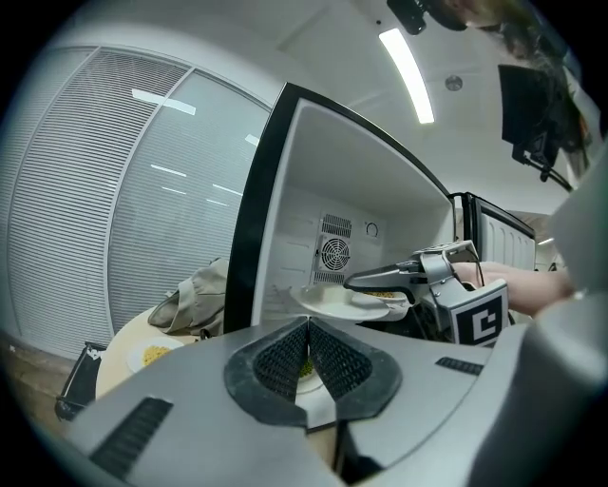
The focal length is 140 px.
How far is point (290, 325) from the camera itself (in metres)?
0.090

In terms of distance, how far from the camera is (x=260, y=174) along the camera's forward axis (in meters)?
0.104

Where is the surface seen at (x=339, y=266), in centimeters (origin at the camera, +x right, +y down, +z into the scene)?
(8.8, 5.7, 35.7)

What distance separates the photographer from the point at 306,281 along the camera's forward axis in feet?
1.109

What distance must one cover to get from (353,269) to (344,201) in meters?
0.186

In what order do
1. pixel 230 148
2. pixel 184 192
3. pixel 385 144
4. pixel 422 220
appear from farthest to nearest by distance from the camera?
pixel 230 148
pixel 184 192
pixel 422 220
pixel 385 144

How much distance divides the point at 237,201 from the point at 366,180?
0.979 meters

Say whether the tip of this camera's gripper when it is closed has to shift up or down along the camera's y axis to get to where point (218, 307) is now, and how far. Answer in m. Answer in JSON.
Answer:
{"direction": "down", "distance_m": 0.136}

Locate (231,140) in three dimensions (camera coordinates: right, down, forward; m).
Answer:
(-0.583, -0.826, 0.915)

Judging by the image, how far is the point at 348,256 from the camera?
0.367 m

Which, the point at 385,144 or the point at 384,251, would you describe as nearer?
the point at 385,144

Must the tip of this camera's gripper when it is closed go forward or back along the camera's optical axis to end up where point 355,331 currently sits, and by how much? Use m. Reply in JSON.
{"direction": "back", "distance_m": 0.030}

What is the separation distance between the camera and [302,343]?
93 mm

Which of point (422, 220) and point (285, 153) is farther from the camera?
point (422, 220)

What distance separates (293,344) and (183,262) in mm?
1083

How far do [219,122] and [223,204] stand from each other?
2.282 feet

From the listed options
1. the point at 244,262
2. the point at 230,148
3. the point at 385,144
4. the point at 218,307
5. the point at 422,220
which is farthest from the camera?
the point at 230,148

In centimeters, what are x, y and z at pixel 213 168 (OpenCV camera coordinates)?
(-66.5, -55.0, 86.6)

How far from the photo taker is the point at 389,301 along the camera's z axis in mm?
239

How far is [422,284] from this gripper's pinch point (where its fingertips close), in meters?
0.129

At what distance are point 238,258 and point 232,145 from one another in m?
1.257

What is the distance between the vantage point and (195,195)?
0.815 metres

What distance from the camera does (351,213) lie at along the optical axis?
14.85 inches

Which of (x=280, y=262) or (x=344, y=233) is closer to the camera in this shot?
(x=280, y=262)

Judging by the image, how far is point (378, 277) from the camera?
16.4cm

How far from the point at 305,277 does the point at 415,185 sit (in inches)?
11.83

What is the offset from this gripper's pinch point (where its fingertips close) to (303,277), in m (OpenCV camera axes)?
(-0.012, 0.024, 0.225)
